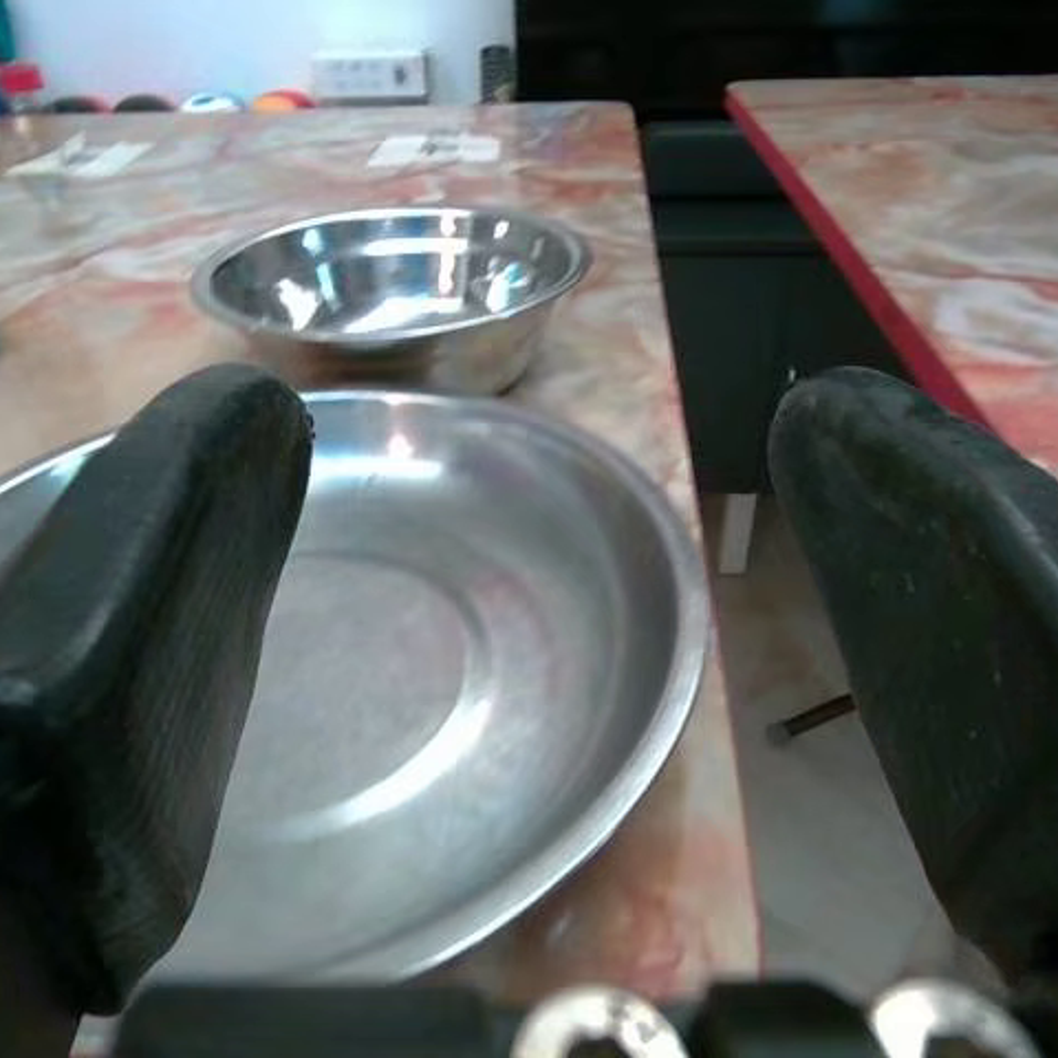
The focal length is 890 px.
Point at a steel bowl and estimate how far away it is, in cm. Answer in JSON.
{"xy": [411, 298], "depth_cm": 37.4}
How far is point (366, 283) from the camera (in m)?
0.373
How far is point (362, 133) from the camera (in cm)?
76.5
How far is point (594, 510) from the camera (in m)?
0.234
